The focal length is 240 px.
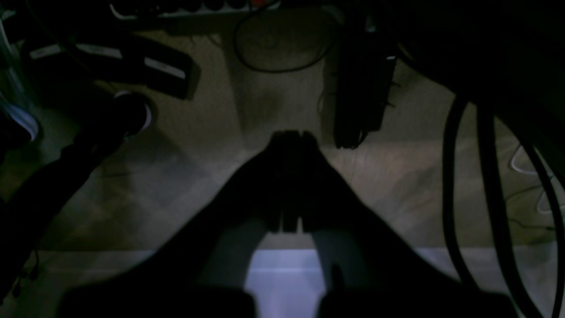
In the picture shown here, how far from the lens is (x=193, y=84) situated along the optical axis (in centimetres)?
66.4

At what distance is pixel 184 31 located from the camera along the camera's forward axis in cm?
57.7

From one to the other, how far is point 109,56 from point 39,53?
6.94 inches

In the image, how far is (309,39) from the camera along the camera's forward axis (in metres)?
0.58

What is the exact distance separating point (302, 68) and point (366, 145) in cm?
33.4

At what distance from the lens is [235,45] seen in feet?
1.95

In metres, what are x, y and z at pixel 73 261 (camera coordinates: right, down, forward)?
(-1.041, 0.486, 1.152)

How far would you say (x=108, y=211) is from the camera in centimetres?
106.0

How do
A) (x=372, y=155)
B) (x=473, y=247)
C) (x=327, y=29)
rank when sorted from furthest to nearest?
(x=473, y=247), (x=372, y=155), (x=327, y=29)

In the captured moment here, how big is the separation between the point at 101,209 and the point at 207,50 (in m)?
0.91

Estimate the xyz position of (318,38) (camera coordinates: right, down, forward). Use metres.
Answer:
(0.074, -0.296, 0.575)

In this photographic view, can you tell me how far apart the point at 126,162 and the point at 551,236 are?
1827 millimetres

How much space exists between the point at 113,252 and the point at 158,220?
0.37m

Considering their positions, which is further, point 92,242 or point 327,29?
point 92,242

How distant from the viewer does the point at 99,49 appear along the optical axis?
1.827 feet

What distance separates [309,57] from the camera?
0.61m

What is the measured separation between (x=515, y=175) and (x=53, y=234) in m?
2.07

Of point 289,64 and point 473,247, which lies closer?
point 289,64

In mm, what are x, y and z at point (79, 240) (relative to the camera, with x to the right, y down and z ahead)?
(-1077, 411, 1225)

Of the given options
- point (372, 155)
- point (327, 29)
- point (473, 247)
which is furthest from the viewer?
point (473, 247)

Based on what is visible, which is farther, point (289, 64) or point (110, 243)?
point (110, 243)

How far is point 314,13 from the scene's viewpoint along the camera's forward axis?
0.54 meters

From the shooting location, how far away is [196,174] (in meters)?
0.89
